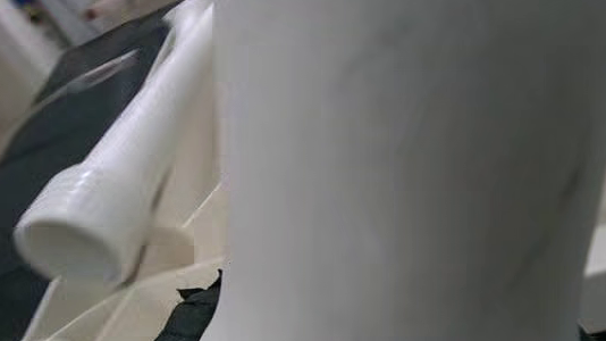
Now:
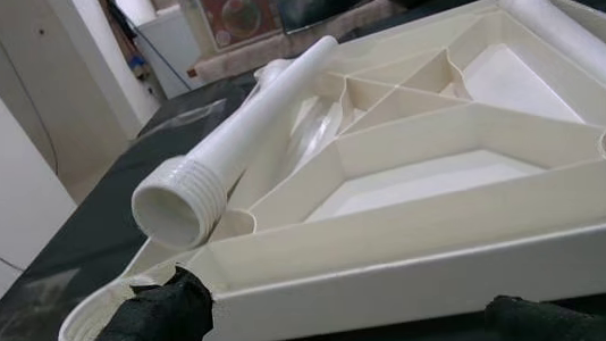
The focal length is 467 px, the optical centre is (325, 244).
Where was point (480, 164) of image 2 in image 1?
hidden
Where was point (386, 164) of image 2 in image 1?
hidden
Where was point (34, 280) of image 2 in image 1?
out of view
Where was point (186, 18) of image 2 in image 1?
out of view
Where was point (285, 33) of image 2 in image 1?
out of view
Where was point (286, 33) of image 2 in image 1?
out of view
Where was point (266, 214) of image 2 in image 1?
[208, 226]
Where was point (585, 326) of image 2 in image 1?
on the gripper
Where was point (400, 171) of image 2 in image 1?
hidden
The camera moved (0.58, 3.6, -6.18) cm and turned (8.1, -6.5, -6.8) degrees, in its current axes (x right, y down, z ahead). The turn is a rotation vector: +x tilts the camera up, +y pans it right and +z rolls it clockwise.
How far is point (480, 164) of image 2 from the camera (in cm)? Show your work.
Match in image 1: hidden, so can't triangulate
Depth by eye ≈ 29.3 cm
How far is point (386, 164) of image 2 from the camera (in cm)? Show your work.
Match in image 1: hidden, so can't triangulate
Depth by eye ≈ 33.2 cm
